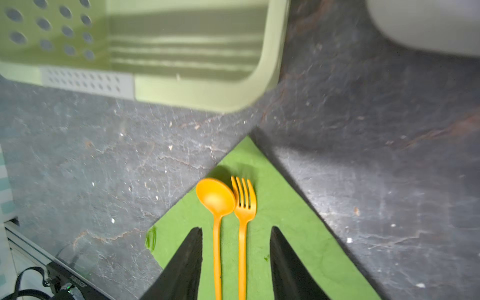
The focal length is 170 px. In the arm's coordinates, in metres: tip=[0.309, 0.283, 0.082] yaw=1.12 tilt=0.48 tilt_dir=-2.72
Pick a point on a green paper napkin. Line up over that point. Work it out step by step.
Green paper napkin: pixel (284, 210)
Where the gripper would land: (260, 191)
Error right in the image: about 0.022 m
Error up in the image: about -0.014 m
Image right, in the arm's axes = (cos(yaw), sin(yaw)) = (cos(1.12), sin(1.12)) = (0.436, 0.900)
Image up, in the arm's axes = (-sin(yaw), cos(yaw)) = (-0.900, 0.436)
Move = error right * image right + error up * image up = 0.022 * (0.436, 0.900) + (-0.014) * (-0.900, 0.436) = (0.022, 0.014) m
Goal = tip + move = (0.309, 0.283) + (0.022, 0.014) = (0.331, 0.297) m
Distance to move = sqrt(0.022^2 + 0.014^2) = 0.026 m
Lined up before moving (within 0.02 m)? 0.026 >= 0.02, so no
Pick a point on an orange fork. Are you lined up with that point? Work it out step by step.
Orange fork: pixel (245, 207)
Where the gripper would land: (260, 191)
Error right in the image: about -0.012 m
Error up in the image: about -0.016 m
Image right, in the arm's axes = (cos(yaw), sin(yaw)) = (cos(1.12), sin(1.12)) = (0.436, 0.900)
Image up, in the arm's axes = (-sin(yaw), cos(yaw)) = (-0.900, 0.436)
Move = error right * image right + error up * image up = -0.012 * (0.436, 0.900) + (-0.016) * (-0.900, 0.436) = (0.009, -0.018) m
Goal = tip + move = (0.309, 0.283) + (0.009, -0.018) = (0.318, 0.265) m
Distance to move = sqrt(0.009^2 + (-0.018)^2) = 0.02012 m
Lined up (within 0.02 m)? 0.02012 >= 0.02, so no
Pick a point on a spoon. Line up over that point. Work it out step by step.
Spoon: pixel (215, 196)
Where the gripper would land: (260, 191)
Error right in the image: about -0.040 m
Error up in the image: about -0.007 m
Image right, in the arm's axes = (cos(yaw), sin(yaw)) = (cos(1.12), sin(1.12)) = (0.436, 0.900)
Image up, in the arm's axes = (-sin(yaw), cos(yaw)) = (-0.900, 0.436)
Move = error right * image right + error up * image up = -0.040 * (0.436, 0.900) + (-0.007) * (-0.900, 0.436) = (-0.011, -0.039) m
Goal = tip + move = (0.309, 0.283) + (-0.011, -0.039) = (0.298, 0.244) m
Distance to move = sqrt((-0.011)^2 + (-0.039)^2) = 0.041 m
Lined up before moving (within 0.02 m)? 0.041 >= 0.02, so no
